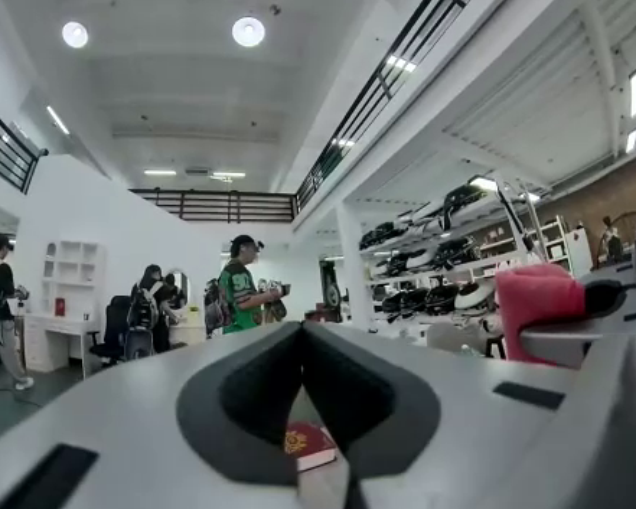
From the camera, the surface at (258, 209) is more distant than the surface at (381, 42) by 2.2 metres.
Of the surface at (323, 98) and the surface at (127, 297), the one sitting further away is the surface at (323, 98).
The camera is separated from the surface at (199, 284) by 3.0 metres.
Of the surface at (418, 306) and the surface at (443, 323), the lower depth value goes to the surface at (443, 323).
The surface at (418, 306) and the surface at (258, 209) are 4.1 metres apart.
